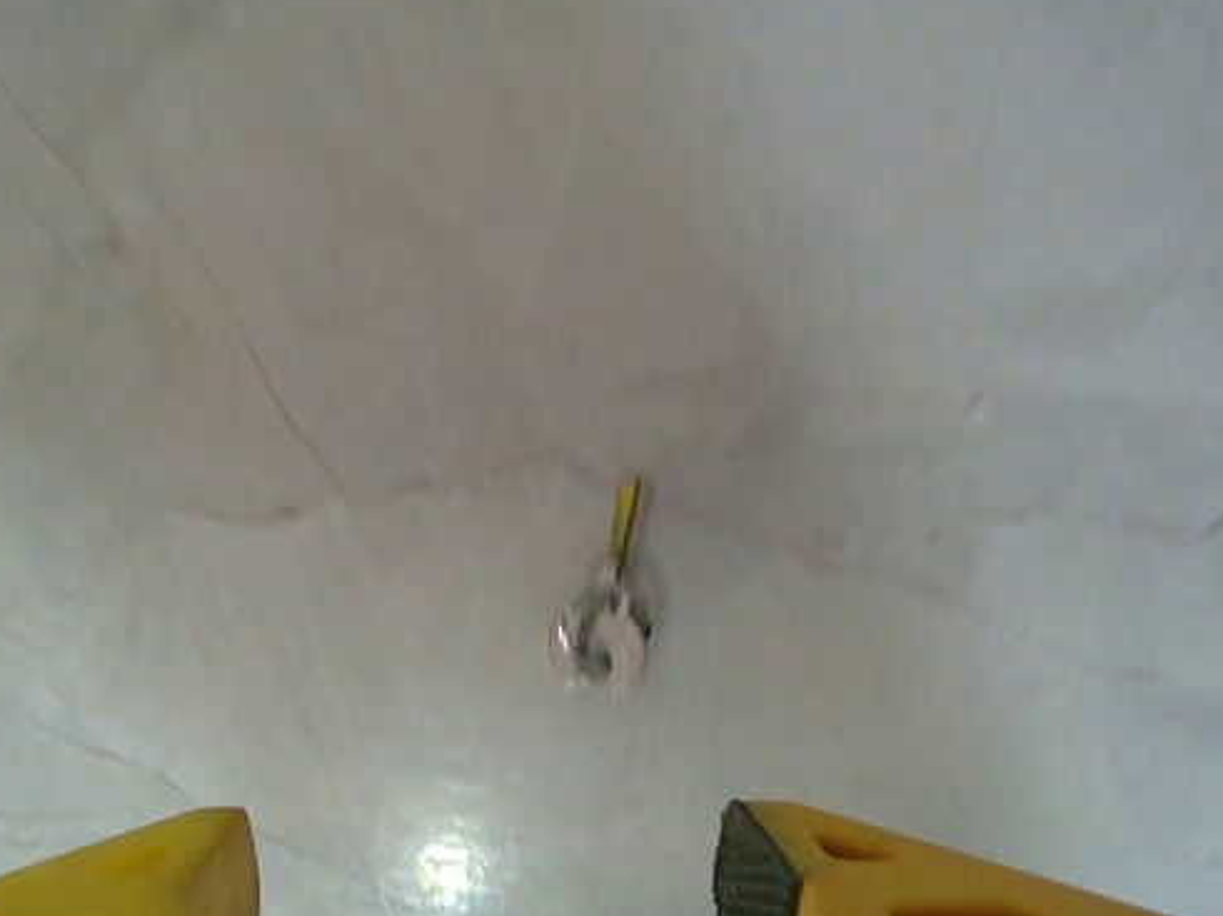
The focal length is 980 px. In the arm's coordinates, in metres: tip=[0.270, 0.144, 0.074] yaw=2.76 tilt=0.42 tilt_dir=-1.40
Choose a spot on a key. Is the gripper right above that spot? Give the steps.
Key: at (607, 617)
Going straight down, the gripper lands at: (580, 668)
Offset right in the image ≈ 0.004 m
Offset up in the image ≈ 0.008 m
Image right, in the arm's axes = (cos(yaw), sin(yaw)) = (cos(2.76), sin(2.76)) = (-0.928, 0.372)
Image up, in the arm's axes = (-sin(yaw), cos(yaw)) = (-0.372, -0.928)
Move = offset right × image right + offset up × image up = 0.004 × (-0.928, 0.372) + 0.008 × (-0.372, -0.928) = (-0.007, -0.006) m
New position = tip + move = (0.270, 0.144) + (-0.007, -0.006) = (0.263, 0.138) m
Length of the move = √((-0.007)² + (-0.006)²) = 0.009 m
Lined up (within 0.02 m)? 0.009 < 0.02, so yes
